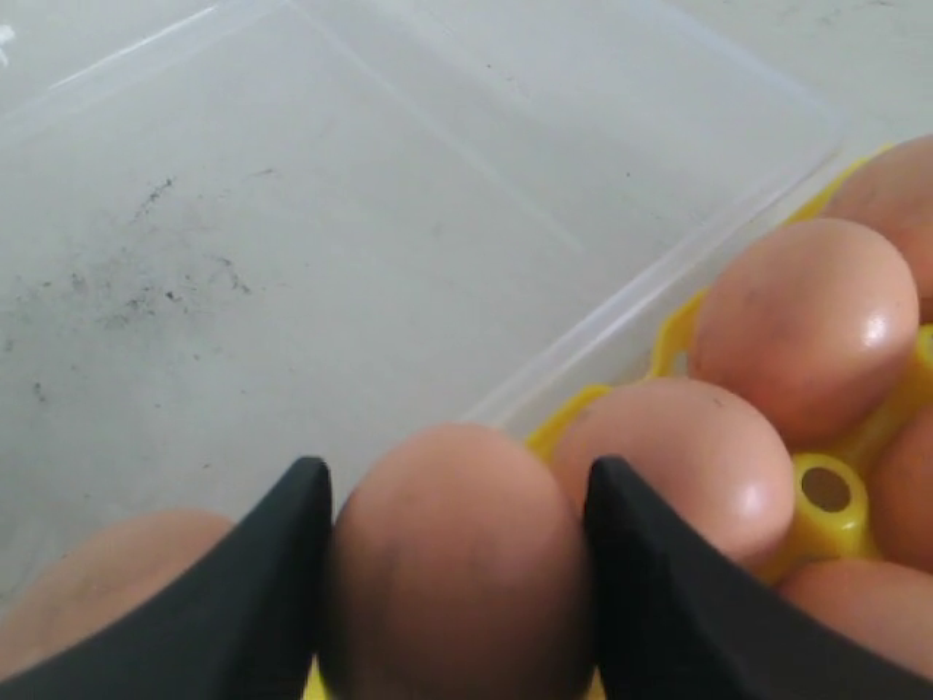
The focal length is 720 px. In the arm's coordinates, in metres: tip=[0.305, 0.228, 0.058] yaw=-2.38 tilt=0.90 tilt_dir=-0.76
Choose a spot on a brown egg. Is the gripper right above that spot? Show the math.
Brown egg: pixel (452, 584)
Going straight down, the gripper lands at: (461, 511)
Gap right in the image ≈ 0.000 m
Gap up in the image ≈ -0.017 m
Image right, in the arm's axes = (cos(yaw), sin(yaw)) = (cos(-2.38), sin(-2.38)) = (-0.724, -0.690)
Image up, in the arm's axes = (-sin(yaw), cos(yaw)) = (0.690, -0.724)
Move = gap right × image right + gap up × image up = 0.000 × (-0.724, -0.690) + (-0.017) × (0.690, -0.724) = (-0.012, 0.012) m
Goal = tip + move = (0.305, 0.228) + (-0.012, 0.012) = (0.293, 0.240) m
Length of the move = √((-0.012)² + 0.012²) = 0.017 m
Lined up (within 0.02 m)? 0.017 < 0.02, so yes
